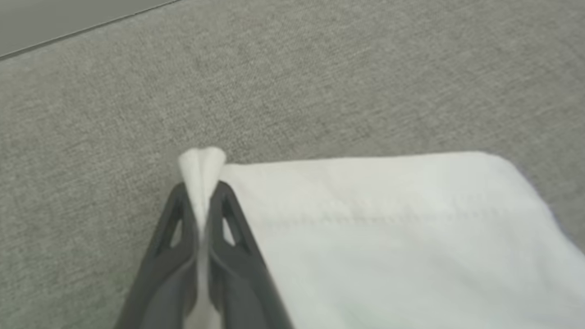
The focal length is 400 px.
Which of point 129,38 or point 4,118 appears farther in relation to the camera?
point 129,38

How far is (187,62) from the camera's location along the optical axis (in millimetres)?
126

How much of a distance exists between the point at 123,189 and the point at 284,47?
0.227 feet

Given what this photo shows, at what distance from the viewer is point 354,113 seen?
126 millimetres

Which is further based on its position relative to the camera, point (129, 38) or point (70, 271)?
point (129, 38)

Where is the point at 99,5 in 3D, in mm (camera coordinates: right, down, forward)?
(-200, -168, 392)

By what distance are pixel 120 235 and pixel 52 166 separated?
0.097ft

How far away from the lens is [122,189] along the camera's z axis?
0.340 ft

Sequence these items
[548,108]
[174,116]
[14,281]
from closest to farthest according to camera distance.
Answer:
[14,281] → [174,116] → [548,108]

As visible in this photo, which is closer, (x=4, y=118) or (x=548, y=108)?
(x=4, y=118)

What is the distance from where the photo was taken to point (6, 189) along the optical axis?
0.10 metres

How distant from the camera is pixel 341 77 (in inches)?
5.17

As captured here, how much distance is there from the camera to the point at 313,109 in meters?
0.12

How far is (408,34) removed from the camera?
145 millimetres

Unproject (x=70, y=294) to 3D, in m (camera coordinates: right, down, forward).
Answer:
(-0.054, 0.033, 0.090)

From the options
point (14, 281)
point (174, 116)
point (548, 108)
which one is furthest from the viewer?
point (548, 108)

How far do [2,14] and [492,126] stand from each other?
1.428 feet

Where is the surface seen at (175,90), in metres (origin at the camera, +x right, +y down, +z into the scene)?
(-0.036, -0.023, 0.120)

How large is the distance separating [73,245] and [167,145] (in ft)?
0.12

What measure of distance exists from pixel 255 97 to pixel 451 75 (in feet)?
0.21

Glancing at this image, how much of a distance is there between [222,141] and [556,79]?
10.9 cm

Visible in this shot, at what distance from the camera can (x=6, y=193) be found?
98 mm

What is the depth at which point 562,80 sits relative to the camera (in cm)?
14.4
